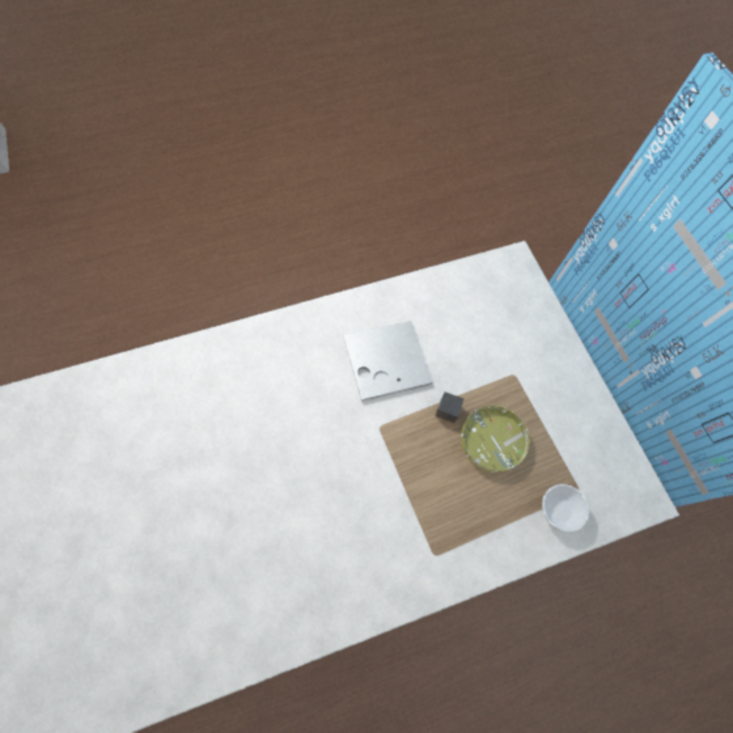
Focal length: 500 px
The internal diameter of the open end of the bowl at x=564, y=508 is 3.4 in.
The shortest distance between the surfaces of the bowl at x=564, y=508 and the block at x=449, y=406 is 9.0 in.
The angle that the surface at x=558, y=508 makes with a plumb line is 90°.
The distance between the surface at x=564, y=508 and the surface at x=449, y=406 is 12.2 in.
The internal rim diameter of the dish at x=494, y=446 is 5.4 in.
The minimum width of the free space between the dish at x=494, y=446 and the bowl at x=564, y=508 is 2.9 in.
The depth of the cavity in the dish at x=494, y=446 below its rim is 0.9 in.
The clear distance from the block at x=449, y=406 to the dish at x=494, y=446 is 0.7 in.
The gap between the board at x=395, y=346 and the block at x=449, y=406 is 1.5 in.
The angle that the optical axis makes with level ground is 67°.
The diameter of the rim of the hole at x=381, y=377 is 1.4 in.
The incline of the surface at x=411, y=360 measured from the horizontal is 0°.
